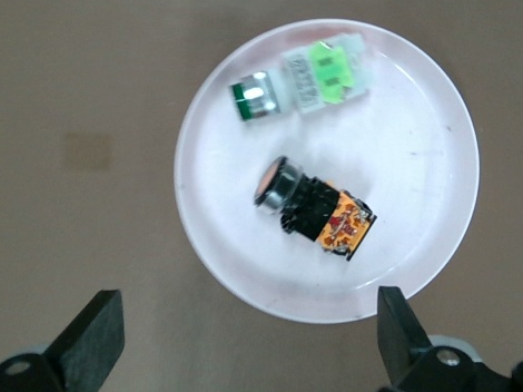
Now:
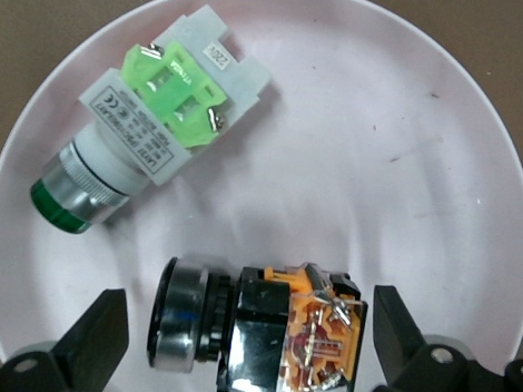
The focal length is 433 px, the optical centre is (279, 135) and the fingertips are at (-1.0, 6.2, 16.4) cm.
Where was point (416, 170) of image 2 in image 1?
[422, 165]
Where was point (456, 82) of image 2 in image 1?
[464, 126]
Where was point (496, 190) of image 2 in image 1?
[459, 192]
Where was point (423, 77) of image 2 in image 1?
[447, 116]
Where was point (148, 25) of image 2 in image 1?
[320, 30]
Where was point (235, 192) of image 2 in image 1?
[323, 135]
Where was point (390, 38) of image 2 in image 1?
[439, 88]
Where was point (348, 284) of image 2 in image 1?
[367, 206]
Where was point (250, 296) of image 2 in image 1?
[320, 189]
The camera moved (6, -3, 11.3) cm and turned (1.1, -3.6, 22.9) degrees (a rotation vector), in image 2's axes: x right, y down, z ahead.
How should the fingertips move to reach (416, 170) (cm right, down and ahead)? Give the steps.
In image 1: (422, 165)
Lens distortion: small
With the camera's turn undone = (422, 165) rotated by (-1.1, 3.6, -22.9) degrees = (454, 109)
Parallax in y = 109 − 170 = -61 px
Pixels from centre = 109 − 135 = -26 px
Depth = (focal length × move down − pixels from centre × move ahead) / parallax = (433 × (-3) − (-26) × 11.3) / (-61) = (-1299 − (-293.8)) / (-61) = -1005.2 / (-61) = 16.5 cm
Right of the camera = (x − centre x) × depth / focal length = (416 − 279) × 16.5 / 433 = 5.2 cm
Down from the camera = (y − centre y) × depth / focal length = (170 − 135) × 16.5 / 433 = 1.3 cm
Offset = (right, down, depth) − fingertips = (5.2, 1.3, 16.5) − (-1.0, 6.2, 16.4) = (6.2, -4.9, 0.1) cm
Between the fingers? no
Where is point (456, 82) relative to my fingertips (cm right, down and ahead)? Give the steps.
In image 1: (464, 126)
Lens distortion: small, but there's too little parallax to triangulate reliably
Estimated depth ≈ 15.1 cm
Right of the camera = (x − centre x) × depth / focal length = (456 − 279) × 15.1 / 433 = 6.2 cm
Down from the camera = (y − centre y) × depth / focal length = (82 − 135) × 15.1 / 433 = -1.8 cm
Offset = (right, down, depth) − fingertips = (6.2, -1.8, 15.1) − (-1.0, 6.2, 16.4) = (7.2, -8.0, -1.3) cm
Between the fingers? no
